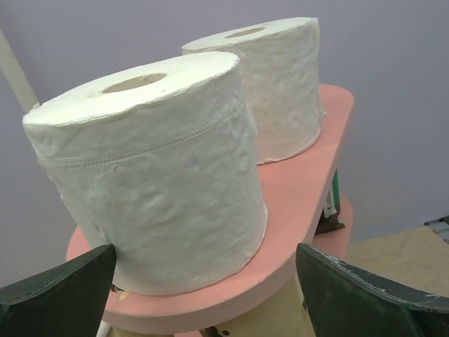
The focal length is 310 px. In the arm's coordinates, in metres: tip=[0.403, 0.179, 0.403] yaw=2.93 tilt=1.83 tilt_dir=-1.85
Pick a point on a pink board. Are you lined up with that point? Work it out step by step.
Pink board: at (296, 178)
Spot straight below the gripper: (204, 247)
Error right in the image ≈ 0.065 m
Error up in the image ≈ 0.090 m
Image right, in the arm's axes = (cos(yaw), sin(yaw)) = (cos(2.93), sin(2.93)) = (-0.978, 0.210)
Image up, in the arm's axes = (-sin(yaw), cos(yaw)) = (-0.210, -0.978)
Move = error right * image right + error up * image up = 0.065 * (-0.978, 0.210) + 0.090 * (-0.210, -0.978) = (-0.082, -0.074) m
New position = tip + move = (0.403, 0.179) + (-0.082, -0.074) = (0.321, 0.105) m
Length of the move = sqrt((-0.082)^2 + (-0.074)^2) = 0.110 m
Lined up (within 0.02 m)? 0.110 >= 0.02, so no
